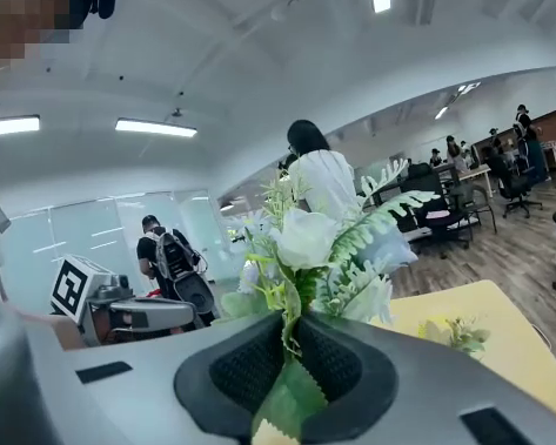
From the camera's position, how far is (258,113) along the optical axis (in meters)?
3.605

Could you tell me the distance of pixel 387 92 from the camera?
2.371m

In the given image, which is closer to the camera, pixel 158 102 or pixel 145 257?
pixel 145 257

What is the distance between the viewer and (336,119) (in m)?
2.901

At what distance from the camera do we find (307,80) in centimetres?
294.6

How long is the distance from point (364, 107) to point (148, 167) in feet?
14.593

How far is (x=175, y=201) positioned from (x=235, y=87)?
9.001 feet

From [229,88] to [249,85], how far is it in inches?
16.94

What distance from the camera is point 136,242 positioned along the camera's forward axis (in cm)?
282.9

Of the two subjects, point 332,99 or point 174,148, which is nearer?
point 332,99

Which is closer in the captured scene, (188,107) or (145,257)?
(145,257)

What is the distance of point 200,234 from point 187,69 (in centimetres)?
332.3

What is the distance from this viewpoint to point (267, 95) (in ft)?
11.141

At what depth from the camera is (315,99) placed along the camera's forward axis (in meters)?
2.990

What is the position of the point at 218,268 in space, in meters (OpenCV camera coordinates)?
(-1.447, 1.097, 4.139)

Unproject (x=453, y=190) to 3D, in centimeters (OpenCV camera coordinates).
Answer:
(238.1, -44.5, 178.6)

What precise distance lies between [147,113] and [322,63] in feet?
11.433

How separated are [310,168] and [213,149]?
424.9cm

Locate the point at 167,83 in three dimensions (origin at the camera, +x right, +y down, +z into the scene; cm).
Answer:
(-196.5, -241.0, 240.9)

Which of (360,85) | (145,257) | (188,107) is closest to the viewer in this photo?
(145,257)

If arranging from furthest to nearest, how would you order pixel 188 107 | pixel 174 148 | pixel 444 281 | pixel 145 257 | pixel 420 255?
pixel 174 148 → pixel 188 107 → pixel 420 255 → pixel 145 257 → pixel 444 281

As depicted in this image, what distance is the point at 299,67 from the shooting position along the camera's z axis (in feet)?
9.603

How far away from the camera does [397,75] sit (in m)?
2.202
